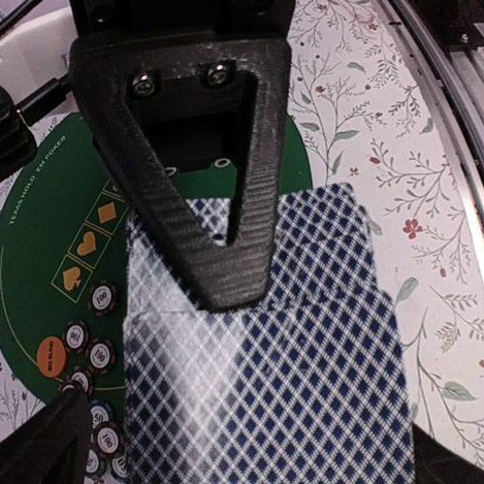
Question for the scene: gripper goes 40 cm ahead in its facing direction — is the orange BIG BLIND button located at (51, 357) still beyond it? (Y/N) N
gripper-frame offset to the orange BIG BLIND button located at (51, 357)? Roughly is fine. Go 19 cm left, 20 cm down and 20 cm forward.
